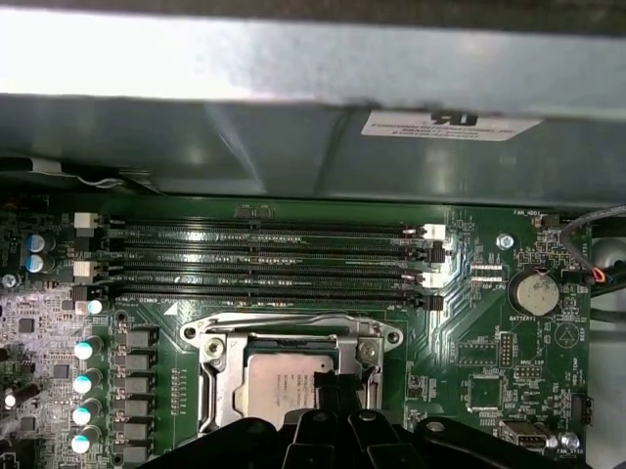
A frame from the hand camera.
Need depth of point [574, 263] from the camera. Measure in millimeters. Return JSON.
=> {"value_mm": 184}
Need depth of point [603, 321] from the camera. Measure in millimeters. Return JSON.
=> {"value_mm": 200}
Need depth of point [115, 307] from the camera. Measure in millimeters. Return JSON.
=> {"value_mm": 177}
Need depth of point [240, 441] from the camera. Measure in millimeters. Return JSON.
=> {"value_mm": 95}
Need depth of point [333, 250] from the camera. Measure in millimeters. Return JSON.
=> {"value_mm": 178}
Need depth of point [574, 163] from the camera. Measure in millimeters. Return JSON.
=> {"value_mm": 99}
